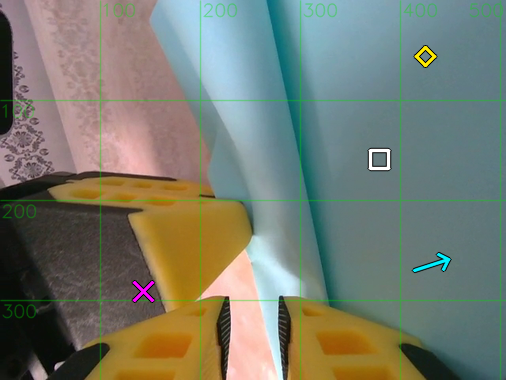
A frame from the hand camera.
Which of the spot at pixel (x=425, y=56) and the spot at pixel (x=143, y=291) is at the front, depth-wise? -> the spot at pixel (x=425, y=56)
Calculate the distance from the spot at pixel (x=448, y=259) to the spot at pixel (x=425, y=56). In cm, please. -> about 3.8 cm
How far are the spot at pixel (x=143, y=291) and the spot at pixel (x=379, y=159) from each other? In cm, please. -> about 7.3 cm
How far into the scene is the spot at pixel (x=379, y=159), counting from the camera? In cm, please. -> about 6.6 cm
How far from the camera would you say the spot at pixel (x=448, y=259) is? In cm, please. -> about 6.0 cm
